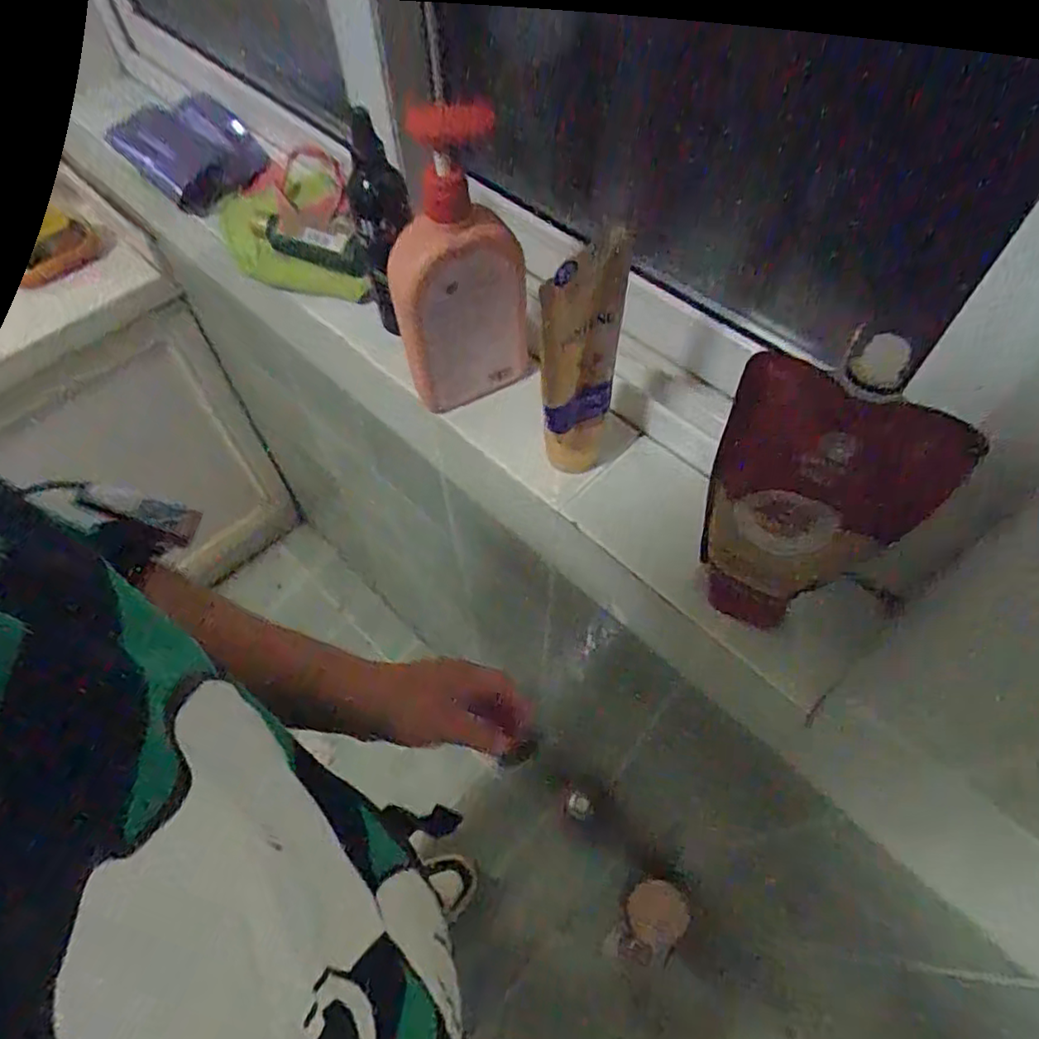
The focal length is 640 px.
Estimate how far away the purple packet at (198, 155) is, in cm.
70.4
